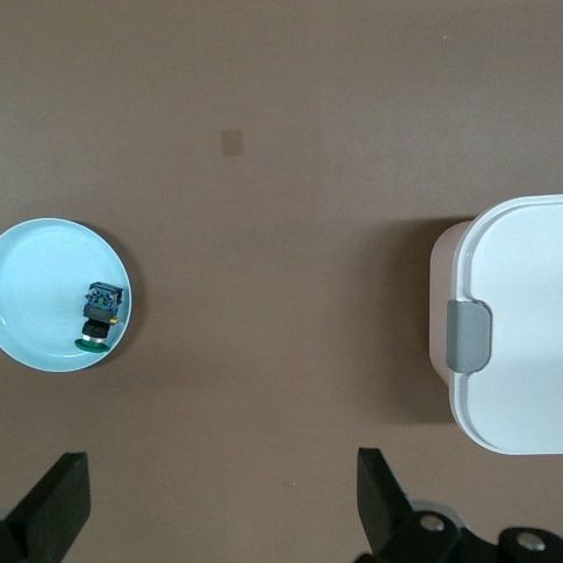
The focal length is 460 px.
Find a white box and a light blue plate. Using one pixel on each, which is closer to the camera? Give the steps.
White box: at (544, 323), depth: about 39.5 cm
Light blue plate: at (28, 282), depth: about 55.1 cm
Depths: 39.5 < 55.1
Closer to the camera: white box
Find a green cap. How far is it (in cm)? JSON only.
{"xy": [101, 313], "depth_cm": 52.3}
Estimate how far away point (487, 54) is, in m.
0.507
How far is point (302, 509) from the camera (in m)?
0.591
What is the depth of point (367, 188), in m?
0.530
